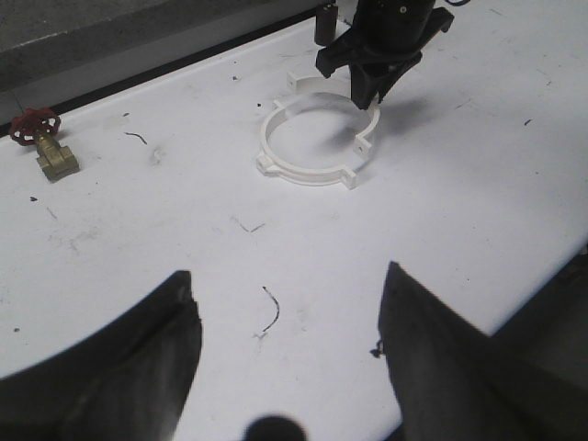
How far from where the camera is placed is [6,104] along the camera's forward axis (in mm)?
502

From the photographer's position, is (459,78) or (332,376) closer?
(332,376)

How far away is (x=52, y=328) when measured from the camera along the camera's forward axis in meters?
0.372

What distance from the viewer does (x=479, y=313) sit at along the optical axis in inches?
15.35

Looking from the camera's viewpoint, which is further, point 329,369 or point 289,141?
point 289,141

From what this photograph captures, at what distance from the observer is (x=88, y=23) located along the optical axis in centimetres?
49.3

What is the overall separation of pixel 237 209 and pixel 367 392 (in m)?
0.211

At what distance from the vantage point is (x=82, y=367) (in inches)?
2.80

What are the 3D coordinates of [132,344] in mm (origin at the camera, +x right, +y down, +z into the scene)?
(-28, 25, 79)

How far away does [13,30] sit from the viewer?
0.479m

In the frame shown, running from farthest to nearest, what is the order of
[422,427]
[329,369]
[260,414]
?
1. [329,369]
2. [260,414]
3. [422,427]

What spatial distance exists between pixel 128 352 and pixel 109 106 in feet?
1.754

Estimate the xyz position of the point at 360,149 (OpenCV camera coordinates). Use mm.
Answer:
(72, -56, 495)

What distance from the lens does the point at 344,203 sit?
0.465m

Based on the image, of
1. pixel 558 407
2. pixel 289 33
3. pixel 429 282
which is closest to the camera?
pixel 558 407

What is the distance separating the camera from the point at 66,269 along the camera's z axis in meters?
0.407

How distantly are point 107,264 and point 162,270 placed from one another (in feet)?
0.164

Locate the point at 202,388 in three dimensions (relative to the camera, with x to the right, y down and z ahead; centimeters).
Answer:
(-7.0, 14.3, 34.5)

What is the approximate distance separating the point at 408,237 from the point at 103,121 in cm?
37.3

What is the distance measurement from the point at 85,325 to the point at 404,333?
0.344 m

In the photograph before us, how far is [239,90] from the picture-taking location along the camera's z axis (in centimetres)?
58.0

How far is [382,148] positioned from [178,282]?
439mm

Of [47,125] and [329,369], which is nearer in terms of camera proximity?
[329,369]
